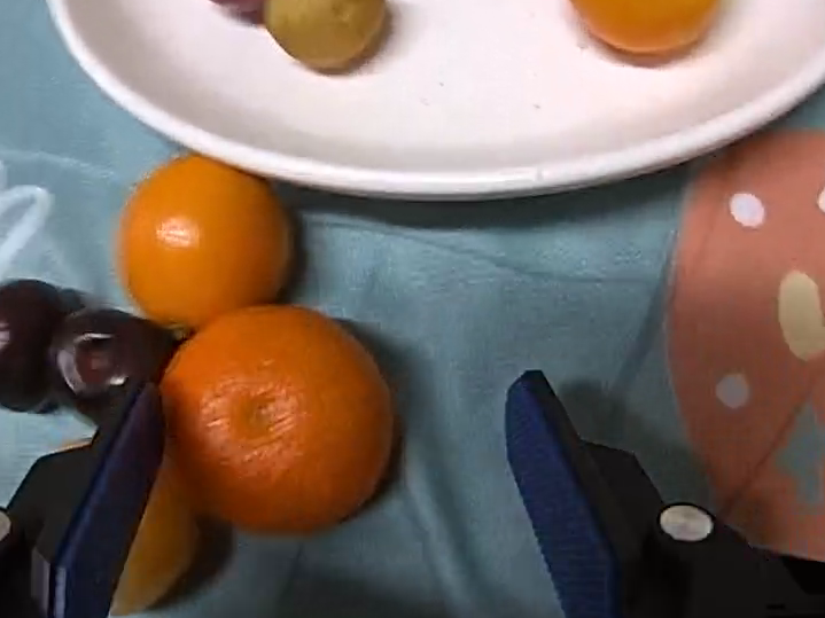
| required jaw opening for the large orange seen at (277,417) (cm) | 4.1 |
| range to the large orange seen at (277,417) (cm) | 11.7 |
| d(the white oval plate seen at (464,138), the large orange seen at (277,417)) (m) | 0.075 |
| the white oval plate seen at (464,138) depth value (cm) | 15.6 |
